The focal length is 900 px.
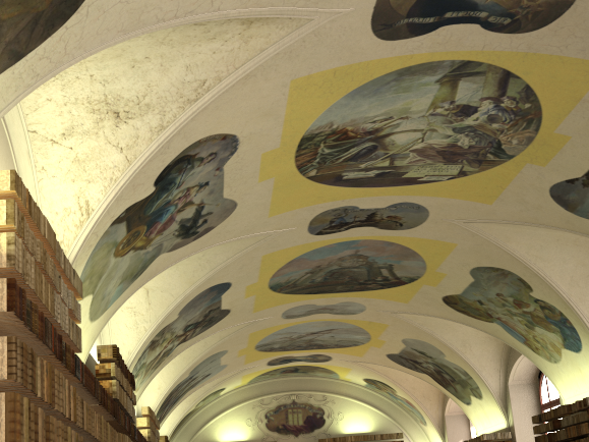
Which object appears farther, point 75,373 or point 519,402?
point 519,402

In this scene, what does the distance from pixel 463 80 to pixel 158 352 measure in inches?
436

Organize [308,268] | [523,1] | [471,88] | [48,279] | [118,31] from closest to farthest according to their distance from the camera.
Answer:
1. [118,31]
2. [48,279]
3. [523,1]
4. [471,88]
5. [308,268]

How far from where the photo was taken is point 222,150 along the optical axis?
1288cm

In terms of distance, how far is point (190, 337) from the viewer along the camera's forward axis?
22.8 meters

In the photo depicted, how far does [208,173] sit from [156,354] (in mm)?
8807

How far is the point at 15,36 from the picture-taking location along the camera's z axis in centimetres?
718

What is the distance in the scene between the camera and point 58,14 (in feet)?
24.7

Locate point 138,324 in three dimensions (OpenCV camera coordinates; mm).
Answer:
(-3291, 2178, 18825)

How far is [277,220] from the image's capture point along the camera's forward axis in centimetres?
1723

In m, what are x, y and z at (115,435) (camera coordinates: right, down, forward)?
(-2.86, 3.41, 14.06)

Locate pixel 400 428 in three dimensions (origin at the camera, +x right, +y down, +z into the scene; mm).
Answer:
(4312, 8434, 36510)

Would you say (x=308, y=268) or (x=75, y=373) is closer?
(x=75, y=373)

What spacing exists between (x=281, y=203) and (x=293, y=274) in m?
5.45

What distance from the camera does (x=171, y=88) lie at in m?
10.9

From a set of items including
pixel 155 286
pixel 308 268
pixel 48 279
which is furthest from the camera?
pixel 308 268

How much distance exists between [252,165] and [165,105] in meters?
3.18

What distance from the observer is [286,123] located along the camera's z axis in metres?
13.1

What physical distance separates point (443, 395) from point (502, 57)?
24.2 m

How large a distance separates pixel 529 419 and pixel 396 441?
940 centimetres

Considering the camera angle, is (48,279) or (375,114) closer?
(48,279)

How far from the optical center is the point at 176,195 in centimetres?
1331

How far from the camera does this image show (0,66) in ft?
23.7
